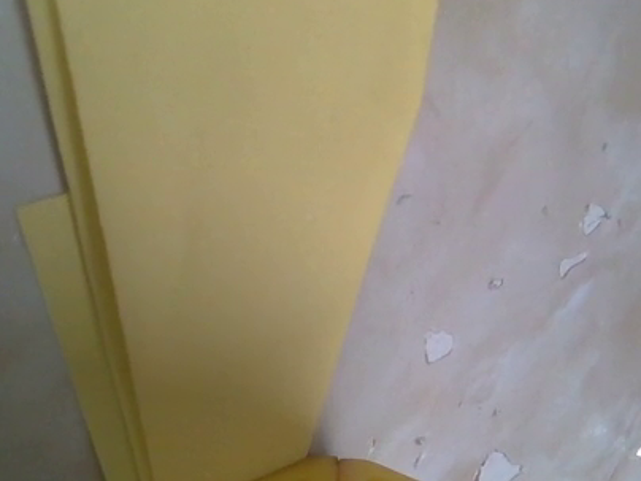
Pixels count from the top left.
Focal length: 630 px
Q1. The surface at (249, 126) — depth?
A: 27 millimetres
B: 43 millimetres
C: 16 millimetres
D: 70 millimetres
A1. D

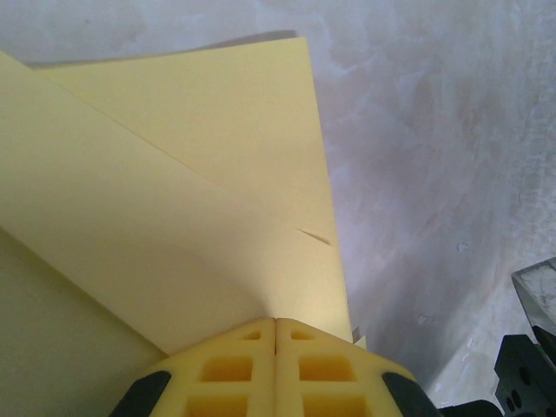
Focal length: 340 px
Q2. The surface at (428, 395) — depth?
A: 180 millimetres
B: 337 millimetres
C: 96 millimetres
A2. A

